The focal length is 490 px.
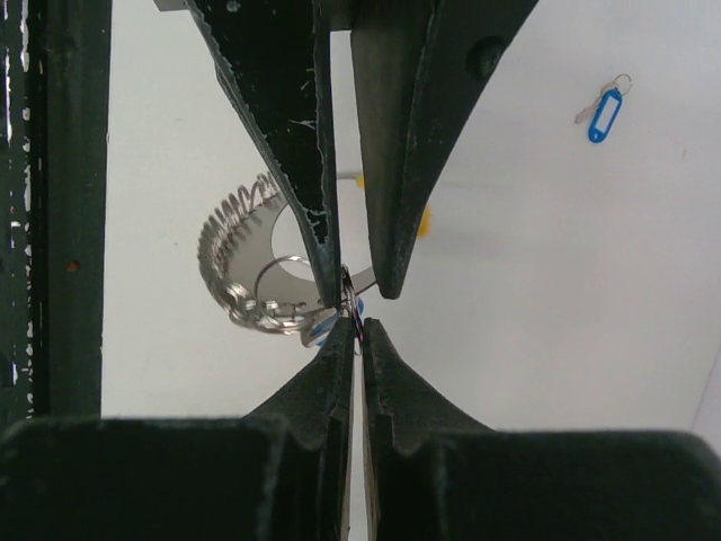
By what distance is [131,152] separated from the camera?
30.4cm

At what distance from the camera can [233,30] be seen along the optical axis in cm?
7.9

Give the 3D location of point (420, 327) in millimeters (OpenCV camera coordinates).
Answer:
(53, 50, 425)

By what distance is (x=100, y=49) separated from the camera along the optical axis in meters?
0.288

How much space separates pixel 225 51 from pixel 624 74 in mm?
455

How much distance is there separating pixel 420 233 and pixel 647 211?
263 mm

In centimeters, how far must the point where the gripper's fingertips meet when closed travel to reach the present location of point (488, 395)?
36.8

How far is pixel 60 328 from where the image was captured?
1.056 ft

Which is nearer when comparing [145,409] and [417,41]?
[417,41]

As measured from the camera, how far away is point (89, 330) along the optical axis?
1.081 feet

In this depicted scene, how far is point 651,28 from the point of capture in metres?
0.430

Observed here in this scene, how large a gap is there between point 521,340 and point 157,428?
47.6 centimetres

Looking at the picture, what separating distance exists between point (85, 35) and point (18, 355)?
20.2cm

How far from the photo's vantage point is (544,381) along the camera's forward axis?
1.649ft

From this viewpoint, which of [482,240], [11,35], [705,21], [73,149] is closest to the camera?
[11,35]

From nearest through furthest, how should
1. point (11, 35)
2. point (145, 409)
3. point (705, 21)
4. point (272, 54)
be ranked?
point (272, 54) → point (11, 35) → point (145, 409) → point (705, 21)

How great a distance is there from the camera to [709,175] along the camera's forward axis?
0.512 metres

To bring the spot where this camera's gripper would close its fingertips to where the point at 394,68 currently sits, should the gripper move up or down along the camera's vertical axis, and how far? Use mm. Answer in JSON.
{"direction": "up", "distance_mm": 59}

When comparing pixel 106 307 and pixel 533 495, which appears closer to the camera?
pixel 533 495

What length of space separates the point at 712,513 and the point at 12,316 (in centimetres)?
36.2

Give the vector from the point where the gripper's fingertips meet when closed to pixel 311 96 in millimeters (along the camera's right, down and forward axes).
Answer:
(-8, -50, -58)

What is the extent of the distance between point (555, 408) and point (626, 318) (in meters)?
0.126

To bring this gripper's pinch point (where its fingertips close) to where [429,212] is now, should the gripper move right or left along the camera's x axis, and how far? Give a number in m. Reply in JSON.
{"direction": "right", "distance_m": 0.058}

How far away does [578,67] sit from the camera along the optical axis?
1.350ft

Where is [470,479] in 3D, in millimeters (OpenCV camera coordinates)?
(7, 14, 31)

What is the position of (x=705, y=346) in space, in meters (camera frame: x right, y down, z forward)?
(0.430, 0.095, 0.595)

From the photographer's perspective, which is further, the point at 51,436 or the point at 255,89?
the point at 255,89
